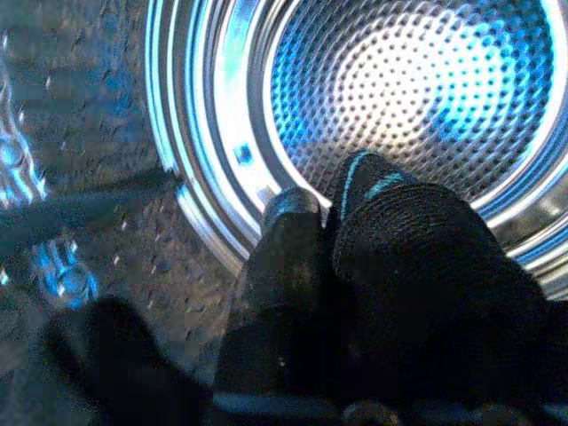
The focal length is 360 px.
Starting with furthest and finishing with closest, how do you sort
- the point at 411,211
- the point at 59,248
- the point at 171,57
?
the point at 171,57, the point at 59,248, the point at 411,211

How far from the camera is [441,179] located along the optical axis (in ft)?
1.425

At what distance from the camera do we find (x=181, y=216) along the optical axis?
1.543ft

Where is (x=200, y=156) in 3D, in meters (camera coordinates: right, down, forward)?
(-0.114, -0.071, 0.484)

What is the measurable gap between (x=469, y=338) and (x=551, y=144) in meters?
0.408

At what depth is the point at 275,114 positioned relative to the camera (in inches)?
19.28

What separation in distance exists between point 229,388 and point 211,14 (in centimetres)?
46.7

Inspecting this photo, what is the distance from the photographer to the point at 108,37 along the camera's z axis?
0.404 meters

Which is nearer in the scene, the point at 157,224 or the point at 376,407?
the point at 376,407

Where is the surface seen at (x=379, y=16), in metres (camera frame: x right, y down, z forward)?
(0.111, -0.225, 0.418)

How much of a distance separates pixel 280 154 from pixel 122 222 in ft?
0.726

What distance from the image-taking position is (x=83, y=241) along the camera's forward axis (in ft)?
1.161

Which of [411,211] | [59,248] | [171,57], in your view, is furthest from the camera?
[171,57]

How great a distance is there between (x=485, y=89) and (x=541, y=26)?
0.072 metres

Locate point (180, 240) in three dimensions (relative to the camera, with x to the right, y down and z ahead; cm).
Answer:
(-13.2, 4.0, 45.7)

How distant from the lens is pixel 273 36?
45.4 cm

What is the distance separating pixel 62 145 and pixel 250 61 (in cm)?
24.4

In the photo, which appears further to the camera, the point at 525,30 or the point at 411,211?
the point at 525,30

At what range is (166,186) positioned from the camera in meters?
0.458

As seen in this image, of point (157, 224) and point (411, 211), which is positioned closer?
point (411, 211)

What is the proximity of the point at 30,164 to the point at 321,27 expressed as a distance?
36.0 cm

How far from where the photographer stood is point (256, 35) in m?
0.452

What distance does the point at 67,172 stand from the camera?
0.389 m
